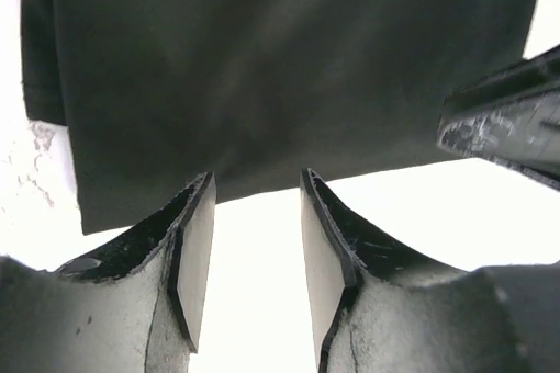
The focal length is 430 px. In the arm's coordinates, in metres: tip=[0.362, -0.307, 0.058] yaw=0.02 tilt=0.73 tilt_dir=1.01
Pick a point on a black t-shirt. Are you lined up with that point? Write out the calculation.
Black t-shirt: pixel (252, 23)
Where the gripper would land if lowered vertically: (210, 145)
Offset right in the picture ≈ 0.020 m
Offset up in the picture ≈ 0.052 m
Picture right, in the arm's axes = (cos(yaw), sin(yaw)) = (cos(0.02), sin(0.02)) = (1.000, 0.020)
Picture up, in the arm's axes = (-sin(yaw), cos(yaw)) = (-0.020, 1.000)
Move = offset right * picture right + offset up * picture up = 0.020 * (1.000, 0.020) + 0.052 * (-0.020, 1.000) = (0.019, 0.052) m
Goal = tip + move = (0.362, -0.307) + (0.019, 0.052) = (0.381, -0.255) m
Distance to move = sqrt(0.019^2 + 0.052^2) = 0.055 m
Lined up (within 0.02 m)? 0.055 >= 0.02, so no
